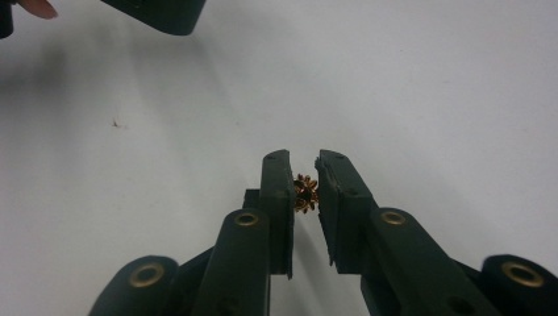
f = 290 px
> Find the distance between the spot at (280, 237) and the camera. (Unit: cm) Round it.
7 cm
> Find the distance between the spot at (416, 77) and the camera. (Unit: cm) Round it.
17 cm
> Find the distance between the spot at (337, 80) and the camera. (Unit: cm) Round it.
17 cm
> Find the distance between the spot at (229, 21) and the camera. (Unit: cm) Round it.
21 cm
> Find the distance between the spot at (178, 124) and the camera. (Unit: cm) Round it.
16 cm
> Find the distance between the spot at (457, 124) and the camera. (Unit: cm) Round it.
15 cm
